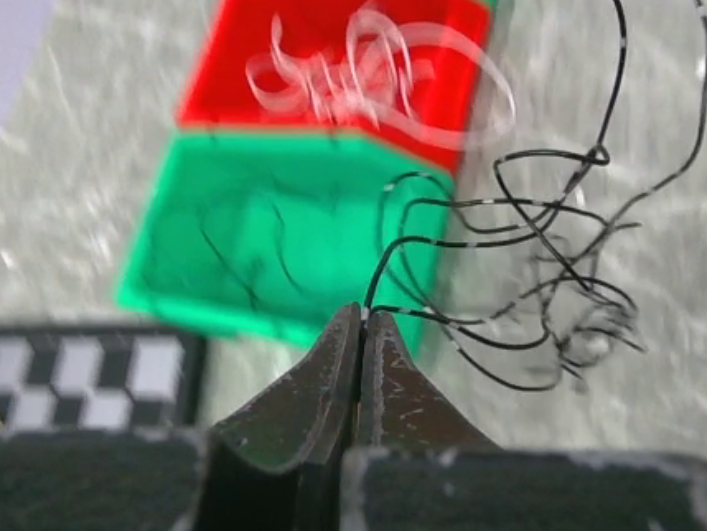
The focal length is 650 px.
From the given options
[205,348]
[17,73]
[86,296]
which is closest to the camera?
[205,348]

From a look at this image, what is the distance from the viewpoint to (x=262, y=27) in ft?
1.533

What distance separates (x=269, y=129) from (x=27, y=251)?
0.306 meters

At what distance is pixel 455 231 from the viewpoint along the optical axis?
40.3 centimetres

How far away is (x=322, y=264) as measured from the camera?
434 millimetres

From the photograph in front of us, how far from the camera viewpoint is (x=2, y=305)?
1.861 ft

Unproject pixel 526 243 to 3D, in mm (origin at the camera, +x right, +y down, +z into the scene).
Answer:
(104, -13, 381)

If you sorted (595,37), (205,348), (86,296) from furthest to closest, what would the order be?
(86,296) > (205,348) > (595,37)

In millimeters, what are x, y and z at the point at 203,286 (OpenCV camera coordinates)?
(-102, 14, 448)

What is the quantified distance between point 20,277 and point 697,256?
525mm

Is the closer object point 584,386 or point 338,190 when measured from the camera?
point 584,386

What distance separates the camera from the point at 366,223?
42.8 centimetres

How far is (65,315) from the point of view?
530 millimetres

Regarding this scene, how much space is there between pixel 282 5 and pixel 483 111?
0.160m

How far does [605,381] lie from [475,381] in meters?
0.072

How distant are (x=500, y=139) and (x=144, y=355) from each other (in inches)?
11.07

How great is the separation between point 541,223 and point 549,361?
0.273ft

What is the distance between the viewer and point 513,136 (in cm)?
40.6

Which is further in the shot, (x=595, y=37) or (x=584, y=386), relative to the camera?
(x=595, y=37)

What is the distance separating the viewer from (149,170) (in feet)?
1.776

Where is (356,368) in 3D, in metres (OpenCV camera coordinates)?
(0.001, 0.017, 0.109)

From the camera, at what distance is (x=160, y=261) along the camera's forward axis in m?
0.416

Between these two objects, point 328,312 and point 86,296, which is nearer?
point 328,312
